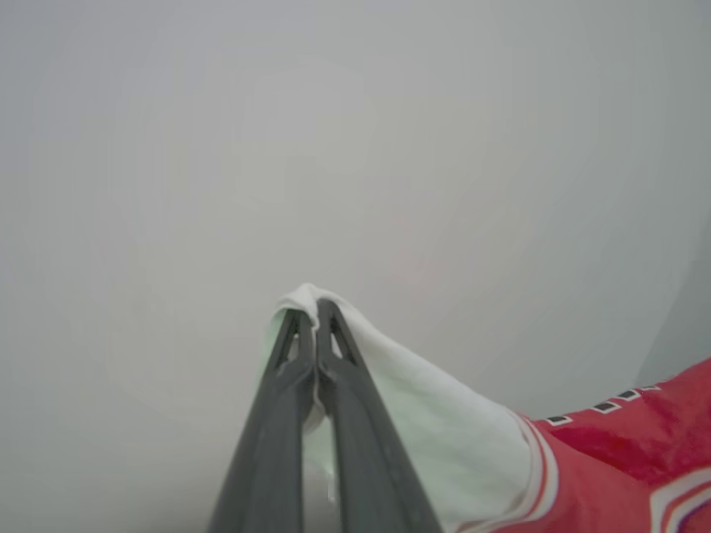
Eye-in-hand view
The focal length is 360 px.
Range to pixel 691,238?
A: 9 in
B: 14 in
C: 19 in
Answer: C: 19 in
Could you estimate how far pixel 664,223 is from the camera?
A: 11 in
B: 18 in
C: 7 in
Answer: B: 18 in
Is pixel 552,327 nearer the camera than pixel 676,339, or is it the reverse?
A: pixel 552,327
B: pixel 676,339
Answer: A: pixel 552,327
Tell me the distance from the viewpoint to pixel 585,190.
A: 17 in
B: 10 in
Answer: A: 17 in
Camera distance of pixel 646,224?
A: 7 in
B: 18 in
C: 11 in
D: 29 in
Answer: B: 18 in
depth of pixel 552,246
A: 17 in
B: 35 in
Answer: A: 17 in
